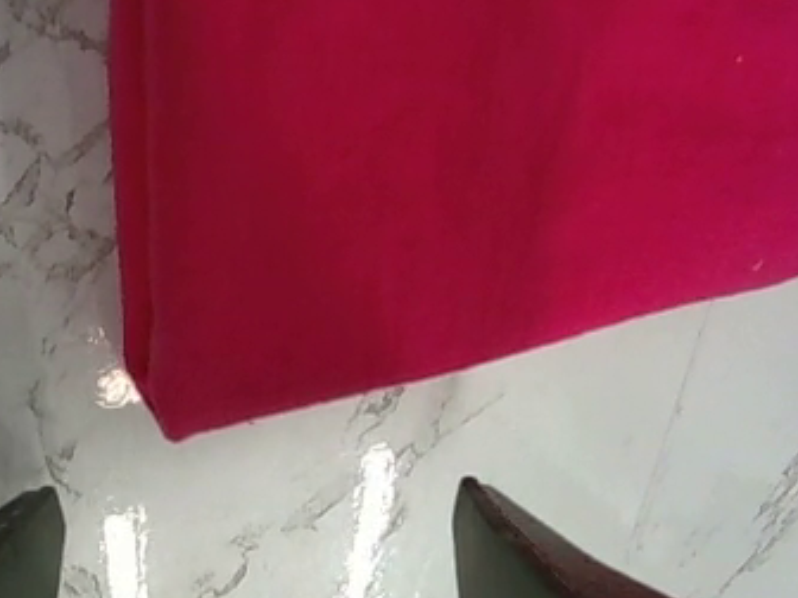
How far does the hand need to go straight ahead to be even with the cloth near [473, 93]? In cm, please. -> 3.4 cm.
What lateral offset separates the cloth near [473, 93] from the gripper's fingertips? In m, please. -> Right: 0.031 m.
